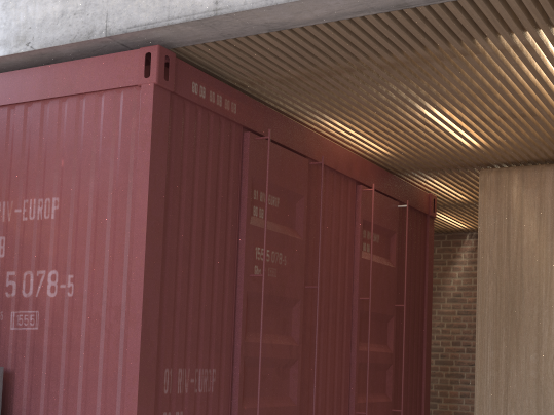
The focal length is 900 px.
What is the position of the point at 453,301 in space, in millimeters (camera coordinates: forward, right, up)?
(12112, 2366, -1267)

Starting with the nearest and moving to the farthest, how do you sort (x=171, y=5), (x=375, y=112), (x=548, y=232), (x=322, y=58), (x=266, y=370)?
(x=171, y=5) → (x=322, y=58) → (x=266, y=370) → (x=375, y=112) → (x=548, y=232)

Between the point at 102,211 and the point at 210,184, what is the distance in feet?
2.52

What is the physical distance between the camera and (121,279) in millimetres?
5083

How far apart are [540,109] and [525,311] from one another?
6.71ft

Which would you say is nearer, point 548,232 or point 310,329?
point 310,329

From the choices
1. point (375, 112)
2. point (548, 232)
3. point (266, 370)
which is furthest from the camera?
point (548, 232)

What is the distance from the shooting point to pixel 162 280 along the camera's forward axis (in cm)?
520

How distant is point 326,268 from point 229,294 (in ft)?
4.84

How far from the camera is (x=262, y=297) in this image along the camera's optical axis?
5.85 meters

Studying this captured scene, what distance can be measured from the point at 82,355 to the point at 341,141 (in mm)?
3223

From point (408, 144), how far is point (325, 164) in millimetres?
845

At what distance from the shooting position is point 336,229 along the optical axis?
7.33m

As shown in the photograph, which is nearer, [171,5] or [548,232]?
[171,5]

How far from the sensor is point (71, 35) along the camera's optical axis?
5412mm

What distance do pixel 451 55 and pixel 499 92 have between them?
2.68 feet

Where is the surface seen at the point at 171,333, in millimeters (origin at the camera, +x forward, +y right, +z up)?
(5228, -622, -738)

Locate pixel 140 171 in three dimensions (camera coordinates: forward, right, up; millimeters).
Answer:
(5121, -777, 205)

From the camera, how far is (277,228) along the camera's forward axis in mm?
6377

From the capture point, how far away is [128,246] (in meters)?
5.11

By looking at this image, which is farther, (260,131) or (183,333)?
(260,131)

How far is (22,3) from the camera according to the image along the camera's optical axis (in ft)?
18.6

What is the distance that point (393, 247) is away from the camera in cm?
834
